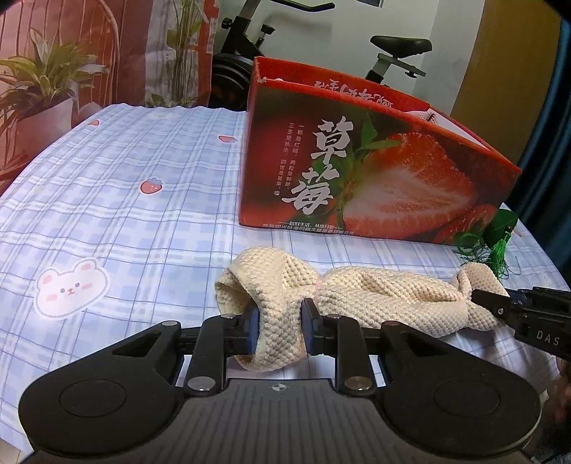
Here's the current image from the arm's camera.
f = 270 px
In this picture, how far from the camera is the spot at (x=295, y=98)?
A. 23.9 centimeters
B. 11.0 centimeters
C. 16.2 centimeters

C

From the camera, how far is the spot at (x=413, y=36)?
A. 188.7 centimeters
B. 129.3 centimeters
C. 275.4 centimeters
D. 88.6 centimeters

D

I need the actual distance from the spot at (x=201, y=85) to the spot at (x=413, y=36), not the on-screen one.
A. 470.3 centimeters
B. 103.6 centimeters
C. 220.7 centimeters

B

The spot at (x=394, y=299) further away than the spot at (x=487, y=207)?
A. No
B. Yes

A

Is distance camera to the spot at (x=201, y=85) smaller than 150 centimeters?
A. Yes
B. No

A

